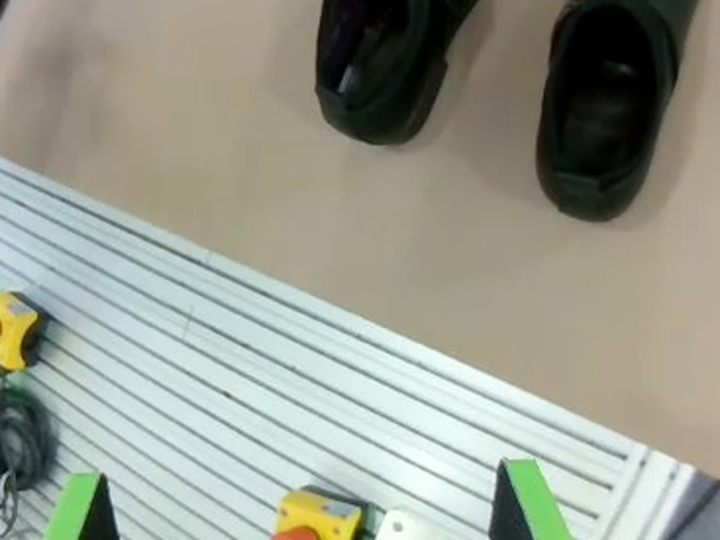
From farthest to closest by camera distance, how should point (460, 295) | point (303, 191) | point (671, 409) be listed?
point (303, 191)
point (460, 295)
point (671, 409)

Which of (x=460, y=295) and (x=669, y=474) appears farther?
(x=669, y=474)

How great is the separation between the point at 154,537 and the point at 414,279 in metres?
0.507

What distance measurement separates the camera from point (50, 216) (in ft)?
2.842

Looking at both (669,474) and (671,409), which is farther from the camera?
(669,474)

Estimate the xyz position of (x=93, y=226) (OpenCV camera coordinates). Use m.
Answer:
(-0.326, -0.054, 0.834)

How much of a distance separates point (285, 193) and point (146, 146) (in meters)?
0.156

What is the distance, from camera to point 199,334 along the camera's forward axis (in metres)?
0.766

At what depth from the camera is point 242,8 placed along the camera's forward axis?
583 millimetres

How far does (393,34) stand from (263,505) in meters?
0.504

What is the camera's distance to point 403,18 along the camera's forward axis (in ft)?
1.565

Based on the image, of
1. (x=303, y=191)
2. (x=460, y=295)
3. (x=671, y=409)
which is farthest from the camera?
(x=303, y=191)

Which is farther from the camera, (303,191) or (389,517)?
(389,517)

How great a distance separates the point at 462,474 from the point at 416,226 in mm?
258

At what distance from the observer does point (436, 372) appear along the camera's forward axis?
65.6 cm

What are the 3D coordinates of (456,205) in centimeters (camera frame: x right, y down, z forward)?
(7.0, -4.6, 51.1)

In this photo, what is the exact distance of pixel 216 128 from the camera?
0.594m

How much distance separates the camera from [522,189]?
49.1 centimetres

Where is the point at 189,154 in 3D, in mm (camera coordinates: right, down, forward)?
(-148, -102, 606)

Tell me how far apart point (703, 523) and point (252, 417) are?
38.38 inches

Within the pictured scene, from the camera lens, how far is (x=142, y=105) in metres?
0.627

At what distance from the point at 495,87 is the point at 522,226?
0.333 ft

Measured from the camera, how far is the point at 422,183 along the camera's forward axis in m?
0.521
